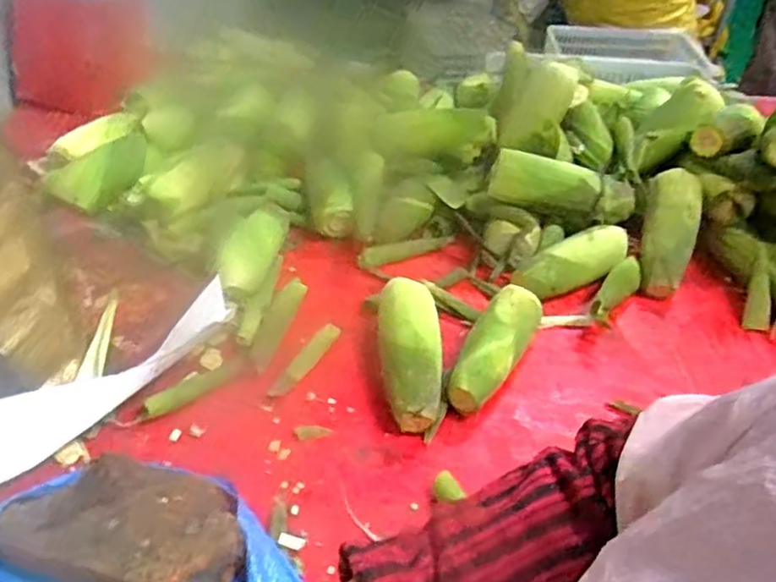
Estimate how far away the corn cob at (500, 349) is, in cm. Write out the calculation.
Edges: (531, 291), (453, 409)
True size ≈ 17.0 cm
Size in the image = √((531 - 453)² + (409 - 291)²) = 141 px
Focal length ≈ 680 px
Depth = focal length × true size / size in the image = 680 × 17.0 / 141 = 82.0 cm
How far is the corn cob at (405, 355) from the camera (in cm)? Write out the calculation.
Edges: (410, 279), (410, 433)
True size ≈ 18.3 cm
Size in the image = 433 - 279 = 154 px
Depth = focal length × true size / size in the image = 680 × 18.3 / 154 = 80.8 cm
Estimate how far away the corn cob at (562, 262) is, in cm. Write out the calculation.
Edges: (514, 284), (624, 229)
True size ≈ 17.3 cm
Size in the image = √((624 - 514)² + (284 - 229)²) = 123 px
Depth = focal length × true size / size in the image = 680 × 17.3 / 123 = 95.6 cm
